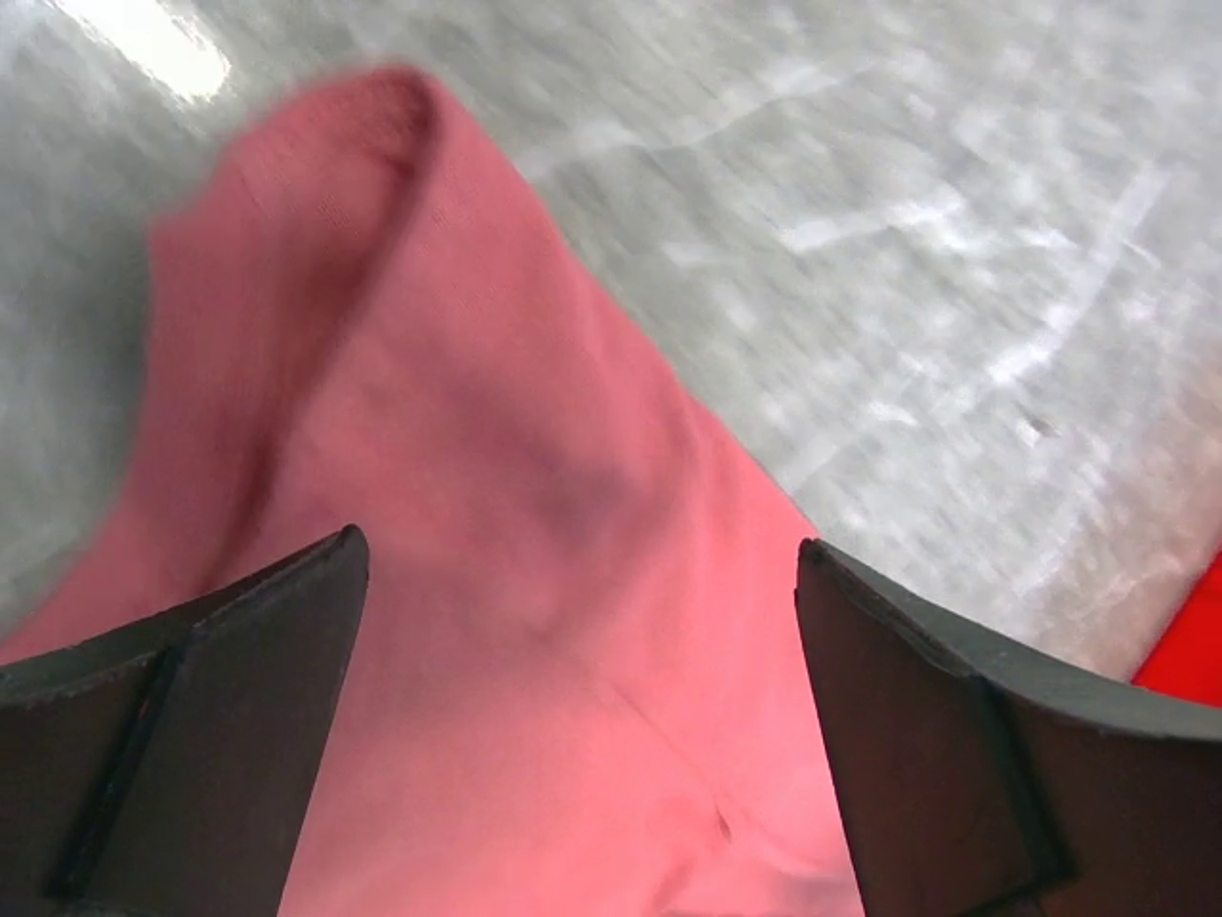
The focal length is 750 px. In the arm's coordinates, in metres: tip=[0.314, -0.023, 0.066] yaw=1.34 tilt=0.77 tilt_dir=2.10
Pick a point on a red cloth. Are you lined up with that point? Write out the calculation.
Red cloth: at (579, 726)
Going straight down, the gripper lands at: (488, 485)
Gap right in the image ≈ 0.030 m
Gap up in the image ≈ -0.095 m
Image right, in the arm's axes = (cos(yaw), sin(yaw)) = (cos(1.34), sin(1.34)) = (0.229, 0.973)
Image up, in the arm's axes = (-sin(yaw), cos(yaw)) = (-0.973, 0.229)
Move = gap right × image right + gap up × image up = 0.030 × (0.229, 0.973) + (-0.095) × (-0.973, 0.229) = (0.099, 0.007) m
New position = tip + move = (0.314, -0.023) + (0.099, 0.007) = (0.413, -0.016) m
Length of the move = √(0.099² + 0.007²) = 0.099 m
Lined up (within 0.02 m)? 0.099 ≥ 0.02, so no
